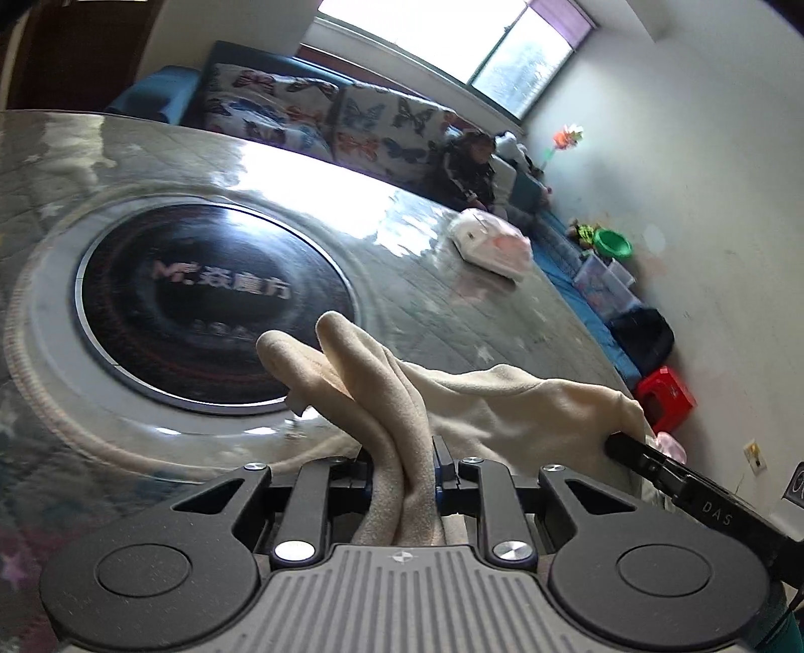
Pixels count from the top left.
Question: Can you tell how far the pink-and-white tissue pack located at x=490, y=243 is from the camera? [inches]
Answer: Roughly 20 in.

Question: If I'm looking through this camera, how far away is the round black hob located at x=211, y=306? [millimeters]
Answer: Roughly 235 mm.

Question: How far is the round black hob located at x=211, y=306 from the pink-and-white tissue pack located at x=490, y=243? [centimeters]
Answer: Roughly 40 cm.

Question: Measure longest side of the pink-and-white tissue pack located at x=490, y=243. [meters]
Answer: Roughly 0.14 m.

